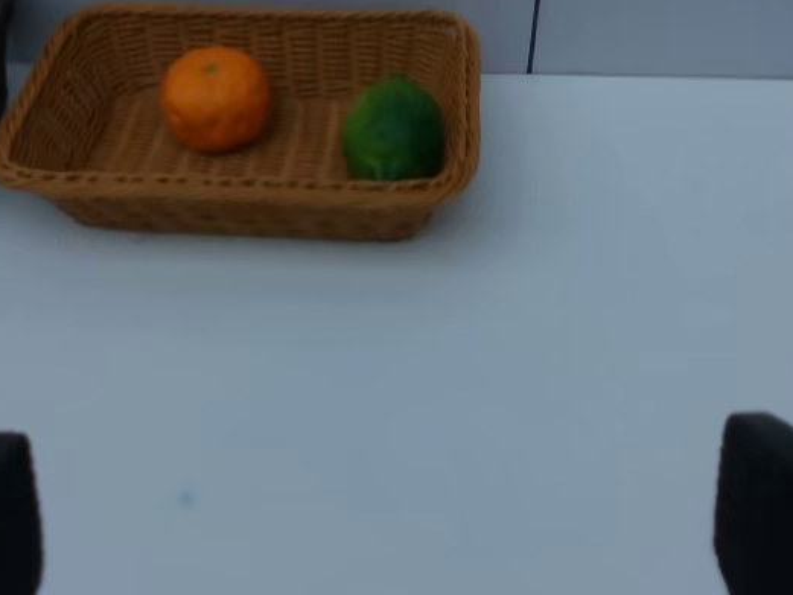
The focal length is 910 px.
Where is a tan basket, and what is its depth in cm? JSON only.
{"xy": [241, 206], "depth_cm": 54.0}
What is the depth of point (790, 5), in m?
0.64
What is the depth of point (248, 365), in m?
0.51
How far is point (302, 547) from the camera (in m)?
0.43
